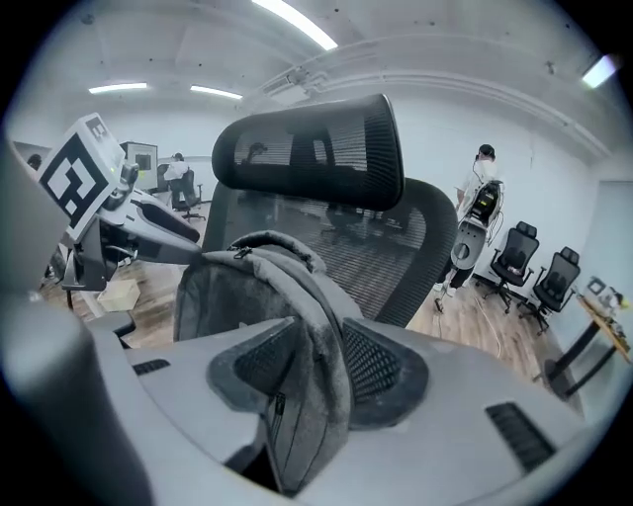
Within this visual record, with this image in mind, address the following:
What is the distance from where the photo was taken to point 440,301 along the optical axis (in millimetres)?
1276

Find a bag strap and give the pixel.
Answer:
(308, 315)

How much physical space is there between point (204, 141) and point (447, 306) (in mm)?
6380

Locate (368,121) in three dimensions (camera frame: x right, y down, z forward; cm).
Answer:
(5.4, -13.8, 12.9)

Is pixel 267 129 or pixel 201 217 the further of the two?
pixel 201 217

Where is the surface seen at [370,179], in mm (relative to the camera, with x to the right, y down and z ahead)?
(60, -81, 162)

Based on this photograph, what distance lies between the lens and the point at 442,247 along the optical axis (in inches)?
6.56

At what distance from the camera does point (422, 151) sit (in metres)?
1.848

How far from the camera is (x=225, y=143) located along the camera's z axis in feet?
0.742

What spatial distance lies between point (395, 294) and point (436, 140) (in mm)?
2851

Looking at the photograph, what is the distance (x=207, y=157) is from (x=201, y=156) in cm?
18.8

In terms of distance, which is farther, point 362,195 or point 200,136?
point 200,136

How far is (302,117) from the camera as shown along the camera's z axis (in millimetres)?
182

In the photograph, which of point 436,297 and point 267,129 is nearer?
point 267,129

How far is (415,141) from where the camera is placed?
1.867 meters

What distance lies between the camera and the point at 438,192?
0.566 ft

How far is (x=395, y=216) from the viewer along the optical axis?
0.206 meters

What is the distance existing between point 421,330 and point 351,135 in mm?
1382
